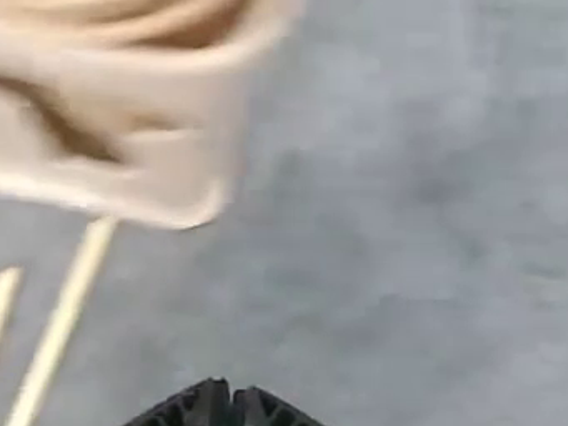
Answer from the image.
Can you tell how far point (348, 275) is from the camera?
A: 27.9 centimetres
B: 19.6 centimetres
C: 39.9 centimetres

A

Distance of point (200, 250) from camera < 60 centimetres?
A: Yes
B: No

A

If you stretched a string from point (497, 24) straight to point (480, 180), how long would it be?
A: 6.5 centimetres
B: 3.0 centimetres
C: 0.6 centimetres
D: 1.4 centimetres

A

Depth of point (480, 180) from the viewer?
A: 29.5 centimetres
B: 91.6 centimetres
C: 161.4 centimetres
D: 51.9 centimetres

A

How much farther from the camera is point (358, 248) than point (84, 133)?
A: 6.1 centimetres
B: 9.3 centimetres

B

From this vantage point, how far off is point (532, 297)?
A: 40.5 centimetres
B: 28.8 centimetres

B

